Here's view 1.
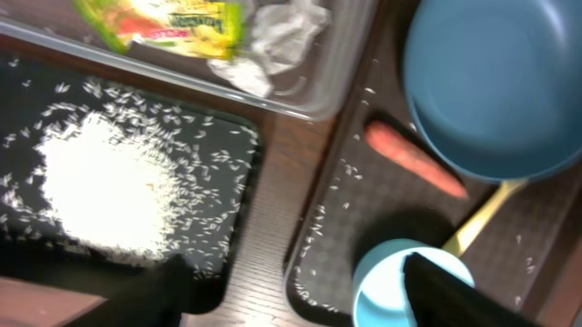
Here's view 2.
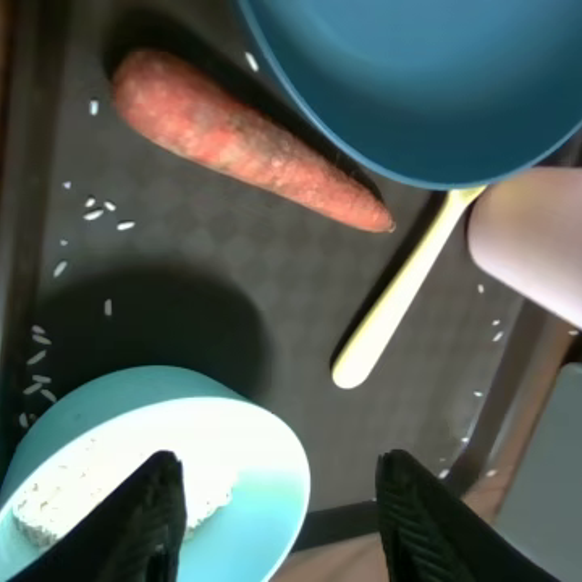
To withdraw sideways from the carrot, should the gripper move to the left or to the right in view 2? Right
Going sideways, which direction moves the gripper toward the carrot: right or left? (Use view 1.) Right
